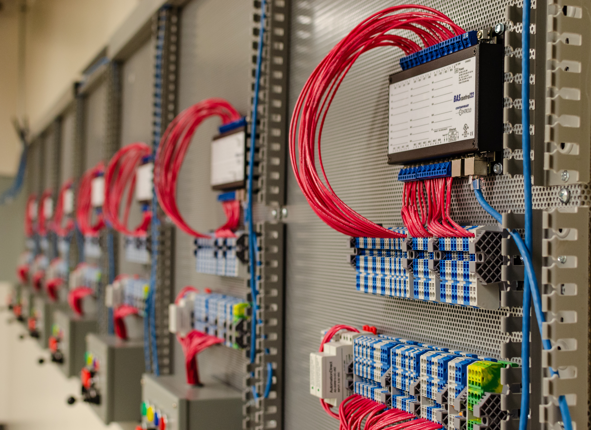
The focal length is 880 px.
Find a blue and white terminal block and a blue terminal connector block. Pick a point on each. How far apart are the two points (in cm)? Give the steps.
Blue and white terminal block: pixel (433, 267), depth ≈ 98.6 cm
Blue terminal connector block: pixel (440, 49), depth ≈ 101.8 cm
Difference across the image ≈ 25.0 cm
Depth difference = 101.8 - 98.6 = 3.2 cm
Distance = sqrt(difference across the image^2 + depth difference^2) = sqrt(25.0^2 + 3.2^2) = 25.2 cm
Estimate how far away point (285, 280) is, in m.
1.324
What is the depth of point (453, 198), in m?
1.035
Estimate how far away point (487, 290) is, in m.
0.946
